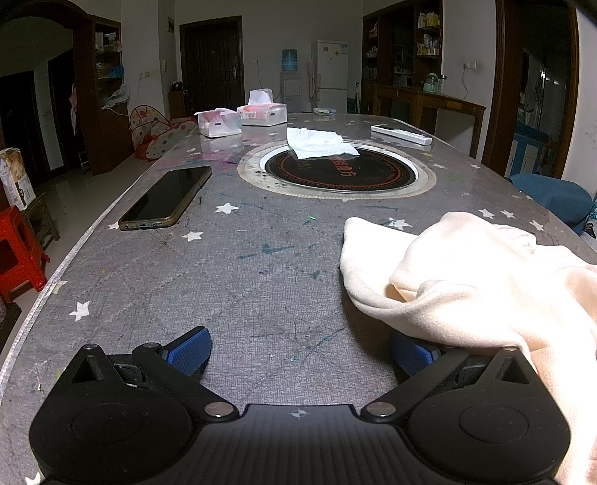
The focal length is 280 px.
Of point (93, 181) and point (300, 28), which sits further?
point (300, 28)

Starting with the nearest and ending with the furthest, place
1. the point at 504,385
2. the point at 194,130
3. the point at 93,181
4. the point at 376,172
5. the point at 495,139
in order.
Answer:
the point at 504,385 < the point at 376,172 < the point at 194,130 < the point at 495,139 < the point at 93,181

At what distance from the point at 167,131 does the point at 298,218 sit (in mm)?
3242

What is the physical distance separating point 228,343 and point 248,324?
18mm

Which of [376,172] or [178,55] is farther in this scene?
[178,55]

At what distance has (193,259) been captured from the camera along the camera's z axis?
0.721 feet

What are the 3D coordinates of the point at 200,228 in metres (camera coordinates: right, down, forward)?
(-0.098, -0.034, 0.260)

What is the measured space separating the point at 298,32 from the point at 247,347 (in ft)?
16.360

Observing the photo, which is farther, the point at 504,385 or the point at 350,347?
the point at 350,347

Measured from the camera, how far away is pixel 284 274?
0.672 feet

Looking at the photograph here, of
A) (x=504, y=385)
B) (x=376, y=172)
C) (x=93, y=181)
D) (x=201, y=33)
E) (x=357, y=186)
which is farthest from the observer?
(x=201, y=33)

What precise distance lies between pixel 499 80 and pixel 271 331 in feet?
8.578

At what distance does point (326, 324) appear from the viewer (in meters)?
0.166

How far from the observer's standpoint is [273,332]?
0.162 metres

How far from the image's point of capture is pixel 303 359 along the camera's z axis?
0.481 feet

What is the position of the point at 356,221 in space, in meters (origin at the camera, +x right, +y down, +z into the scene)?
(0.046, -0.034, 0.227)

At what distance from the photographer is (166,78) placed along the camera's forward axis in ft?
10.027

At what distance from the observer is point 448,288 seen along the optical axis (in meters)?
0.109

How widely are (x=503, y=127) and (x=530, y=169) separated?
1.074 metres

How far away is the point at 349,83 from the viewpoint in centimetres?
390.7

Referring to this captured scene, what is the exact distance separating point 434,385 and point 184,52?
16.607 feet

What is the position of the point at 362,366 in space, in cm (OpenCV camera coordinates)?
(3.4, 5.7, 14.2)

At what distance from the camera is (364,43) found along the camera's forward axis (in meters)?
3.536
